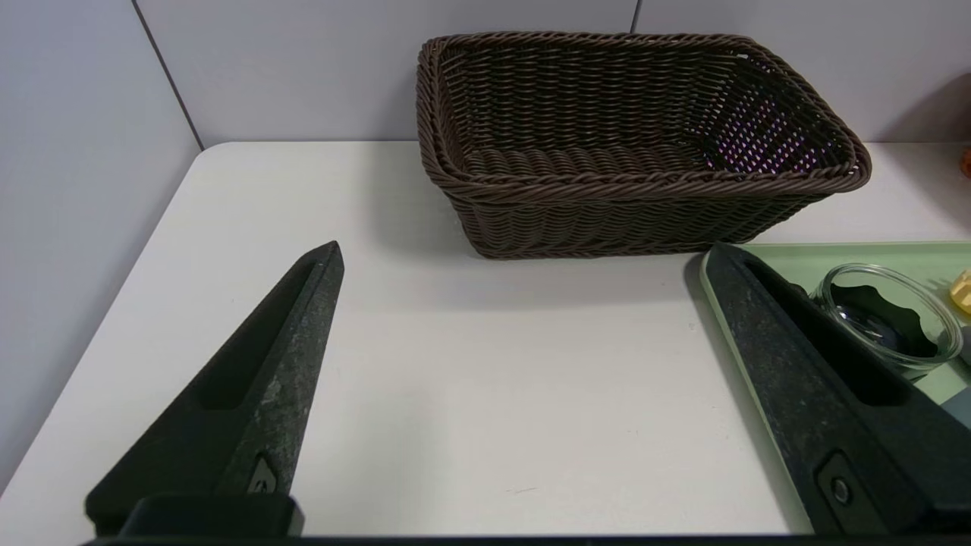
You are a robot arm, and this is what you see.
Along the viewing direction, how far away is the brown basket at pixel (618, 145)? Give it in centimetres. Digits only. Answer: 47.1
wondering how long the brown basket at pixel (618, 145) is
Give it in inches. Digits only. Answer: 11.7
